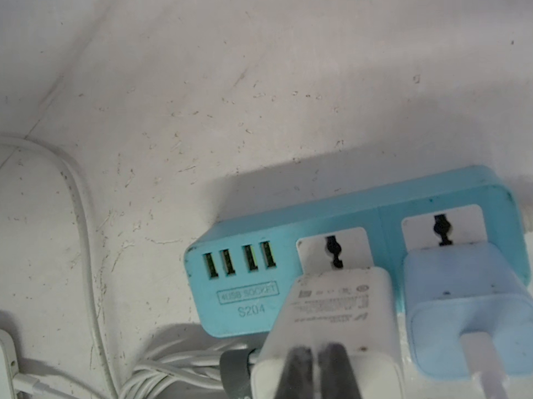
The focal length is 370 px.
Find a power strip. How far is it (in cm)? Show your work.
Pixel: (245, 263)
Edges: (191, 290), (520, 221)
Apparent size = sqrt((520 - 191)^2 + (290 - 221)^2) = 336 px
Physical size ≈ 16.1 cm
Depth = focal length * physical size / apparent size = 370 * 16.1 / 336 = 17.7 cm
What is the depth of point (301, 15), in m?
0.19
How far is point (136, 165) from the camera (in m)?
0.22
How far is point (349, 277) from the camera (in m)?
0.16
